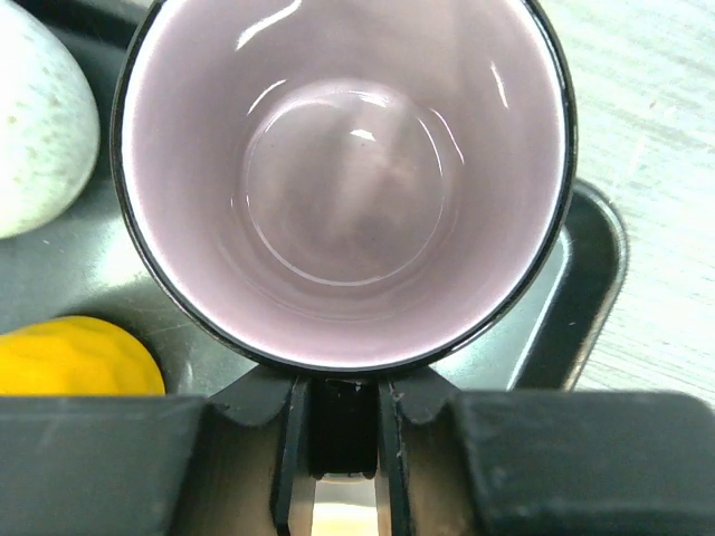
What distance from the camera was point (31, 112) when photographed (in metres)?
0.144

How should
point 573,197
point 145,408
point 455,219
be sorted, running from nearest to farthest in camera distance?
1. point 145,408
2. point 455,219
3. point 573,197

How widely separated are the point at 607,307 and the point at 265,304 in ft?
0.532

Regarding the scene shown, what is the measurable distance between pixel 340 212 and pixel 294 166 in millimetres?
20

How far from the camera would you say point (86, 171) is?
0.184 metres

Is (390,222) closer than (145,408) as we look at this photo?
No

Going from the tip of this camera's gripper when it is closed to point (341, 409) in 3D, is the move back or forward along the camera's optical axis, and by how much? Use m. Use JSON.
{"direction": "back", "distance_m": 0.051}

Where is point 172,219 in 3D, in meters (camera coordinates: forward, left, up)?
(0.094, 0.039, 0.012)

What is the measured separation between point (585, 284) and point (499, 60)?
14.7 cm

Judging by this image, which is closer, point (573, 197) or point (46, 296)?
point (573, 197)

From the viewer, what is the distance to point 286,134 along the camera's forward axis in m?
0.136

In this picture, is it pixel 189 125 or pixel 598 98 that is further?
pixel 598 98

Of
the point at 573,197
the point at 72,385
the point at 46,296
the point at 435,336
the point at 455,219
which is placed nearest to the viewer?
the point at 435,336

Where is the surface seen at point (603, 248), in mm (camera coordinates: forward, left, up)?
(199, -115, 11)

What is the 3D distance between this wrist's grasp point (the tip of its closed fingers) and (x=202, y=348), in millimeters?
106

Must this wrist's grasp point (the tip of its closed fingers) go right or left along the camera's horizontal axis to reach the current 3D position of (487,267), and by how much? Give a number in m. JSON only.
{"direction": "right", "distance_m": 0.034}

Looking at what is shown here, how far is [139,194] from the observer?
0.086 meters

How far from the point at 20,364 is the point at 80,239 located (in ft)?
0.253

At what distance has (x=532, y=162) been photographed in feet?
0.313

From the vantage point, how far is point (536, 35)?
85 millimetres

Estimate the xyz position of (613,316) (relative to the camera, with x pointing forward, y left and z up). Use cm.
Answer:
(22.3, -13.5, -2.2)

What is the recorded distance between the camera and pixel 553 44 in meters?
0.085

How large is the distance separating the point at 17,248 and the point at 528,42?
238 millimetres

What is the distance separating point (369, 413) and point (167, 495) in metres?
0.068

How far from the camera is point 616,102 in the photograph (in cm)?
20.5

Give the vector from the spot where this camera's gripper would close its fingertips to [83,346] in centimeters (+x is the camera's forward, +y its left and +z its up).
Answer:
(3.5, 11.2, -1.3)

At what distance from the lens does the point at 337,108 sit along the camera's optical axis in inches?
5.37
